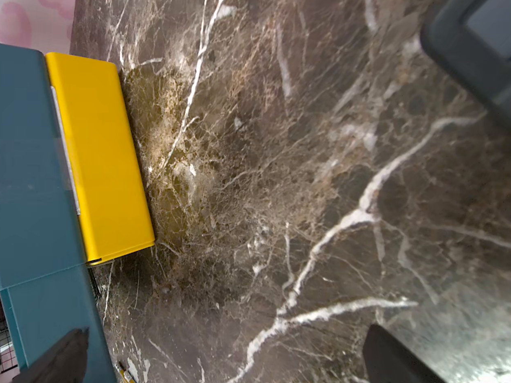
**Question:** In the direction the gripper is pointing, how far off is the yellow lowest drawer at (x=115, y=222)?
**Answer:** That'd be 0.165 m.

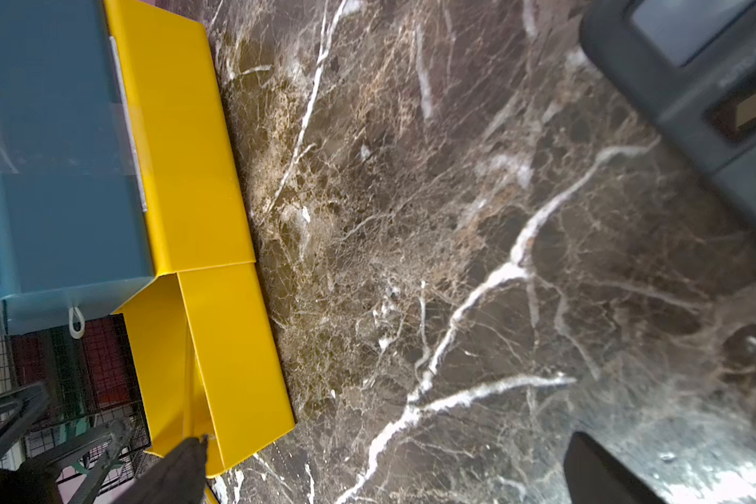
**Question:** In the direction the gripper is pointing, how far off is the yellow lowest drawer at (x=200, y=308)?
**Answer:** That'd be 0.150 m.

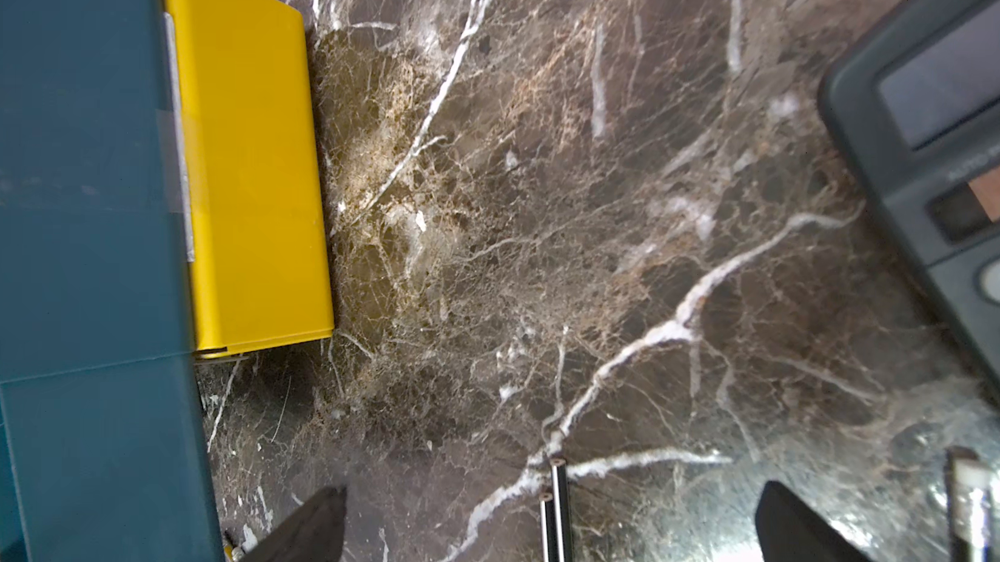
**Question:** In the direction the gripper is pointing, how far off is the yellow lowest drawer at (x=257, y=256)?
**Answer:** That'd be 0.145 m.

